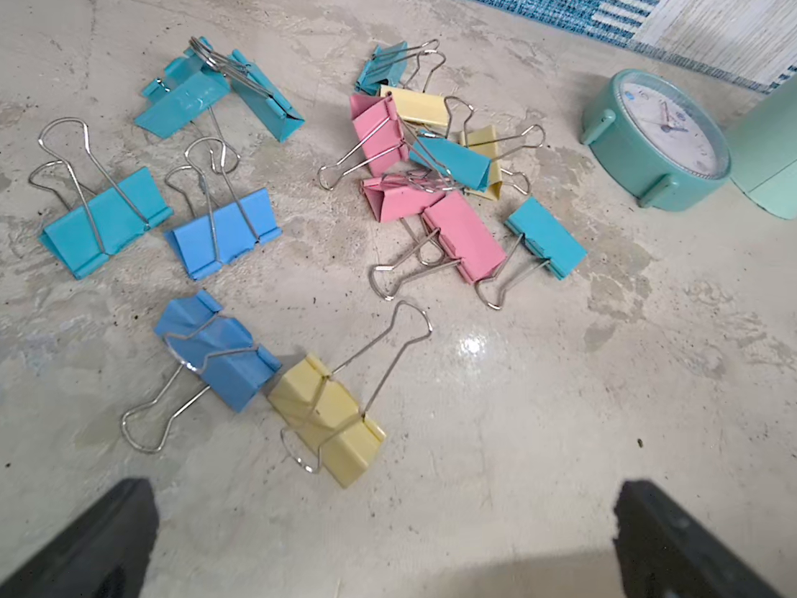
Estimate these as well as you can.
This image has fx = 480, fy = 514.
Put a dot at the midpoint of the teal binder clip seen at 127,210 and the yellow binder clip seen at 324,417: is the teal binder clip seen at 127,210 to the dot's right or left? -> left
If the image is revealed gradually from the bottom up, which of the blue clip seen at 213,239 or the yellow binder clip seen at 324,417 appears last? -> the blue clip
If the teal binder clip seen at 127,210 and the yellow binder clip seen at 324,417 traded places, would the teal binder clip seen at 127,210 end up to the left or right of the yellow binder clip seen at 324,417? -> right
